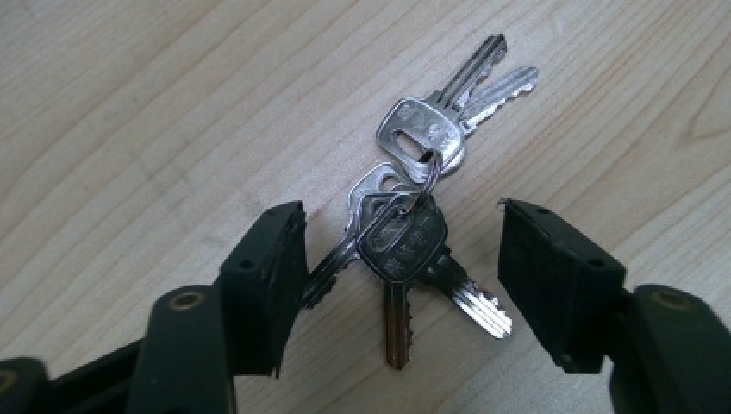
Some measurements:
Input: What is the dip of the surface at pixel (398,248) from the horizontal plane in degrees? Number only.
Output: 5
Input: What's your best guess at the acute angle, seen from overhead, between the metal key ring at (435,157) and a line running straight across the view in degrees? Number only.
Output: 68
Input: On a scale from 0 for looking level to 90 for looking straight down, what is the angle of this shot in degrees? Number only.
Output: 85
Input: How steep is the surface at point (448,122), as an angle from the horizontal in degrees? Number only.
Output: 3
